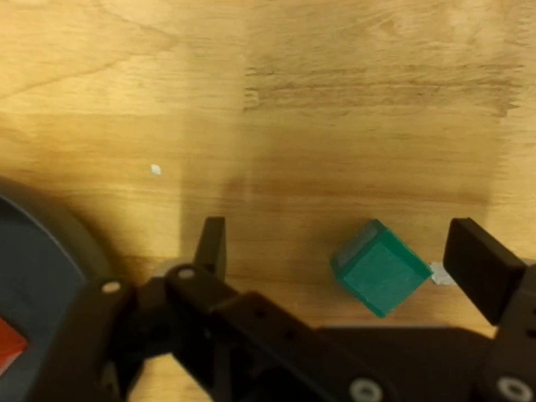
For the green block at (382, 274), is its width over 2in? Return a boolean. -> False
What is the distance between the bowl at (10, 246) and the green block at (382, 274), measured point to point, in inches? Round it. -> 8in.
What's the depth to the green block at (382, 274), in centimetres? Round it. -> 19cm.
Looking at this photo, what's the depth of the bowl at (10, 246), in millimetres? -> 230mm.
